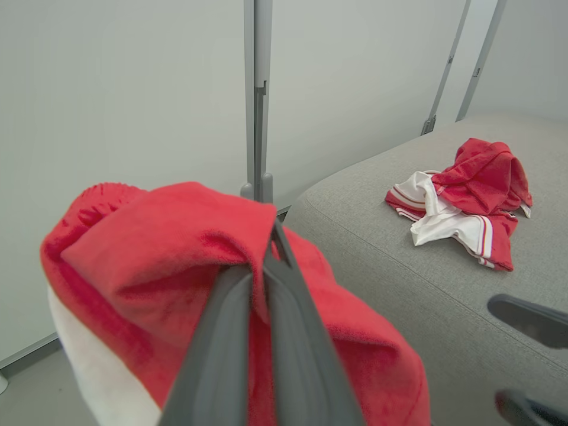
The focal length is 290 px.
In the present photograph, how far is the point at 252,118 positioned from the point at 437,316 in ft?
1.836

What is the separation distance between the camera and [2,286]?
1.541ft

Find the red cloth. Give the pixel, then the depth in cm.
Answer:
(171, 254), 8.0 cm

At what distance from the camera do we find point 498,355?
0.355m

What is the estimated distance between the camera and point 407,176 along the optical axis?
0.598 metres

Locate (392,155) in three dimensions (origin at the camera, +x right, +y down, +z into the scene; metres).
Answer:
(0.262, -0.140, 0.711)

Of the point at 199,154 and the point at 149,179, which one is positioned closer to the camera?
the point at 149,179

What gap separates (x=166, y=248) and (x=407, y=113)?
1.386 m

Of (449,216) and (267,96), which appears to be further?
(267,96)

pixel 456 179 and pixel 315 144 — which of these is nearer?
pixel 456 179

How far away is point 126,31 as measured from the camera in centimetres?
43.5

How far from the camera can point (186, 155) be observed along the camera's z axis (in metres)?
0.615

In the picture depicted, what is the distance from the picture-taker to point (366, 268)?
1.547 ft

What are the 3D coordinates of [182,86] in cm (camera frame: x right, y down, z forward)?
(-19.8, -24.6, 54.1)

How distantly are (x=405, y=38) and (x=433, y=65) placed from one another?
317 millimetres

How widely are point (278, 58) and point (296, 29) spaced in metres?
0.080

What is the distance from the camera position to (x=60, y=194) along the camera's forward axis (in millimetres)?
473

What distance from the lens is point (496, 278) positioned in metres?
0.395
